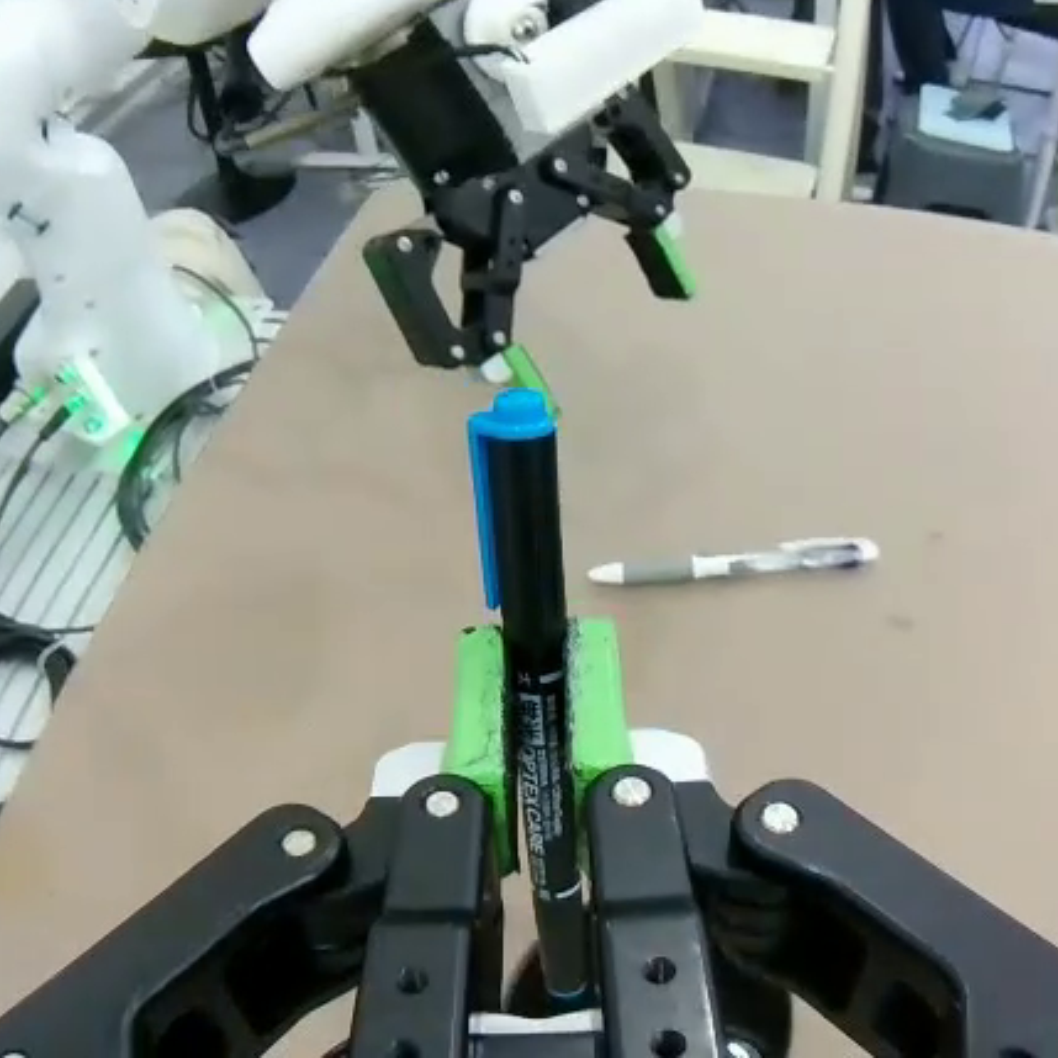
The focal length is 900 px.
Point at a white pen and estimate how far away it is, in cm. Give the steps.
Location: (731, 568)
Edges: (587, 575), (877, 549)
Apparent size = sqrt((877 - 587)^2 + (575 - 549)^2) = 291 px
True size ≈ 14.3 cm
Distance = focal length * true size / apparent size = 900 * 14.3 / 291 = 44.2 cm
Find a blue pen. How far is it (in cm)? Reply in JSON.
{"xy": [529, 553], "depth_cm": 13.0}
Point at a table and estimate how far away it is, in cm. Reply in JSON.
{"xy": [921, 368], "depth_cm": 50.1}
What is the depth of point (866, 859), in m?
0.084
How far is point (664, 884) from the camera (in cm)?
8.5
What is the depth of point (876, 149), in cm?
196.0
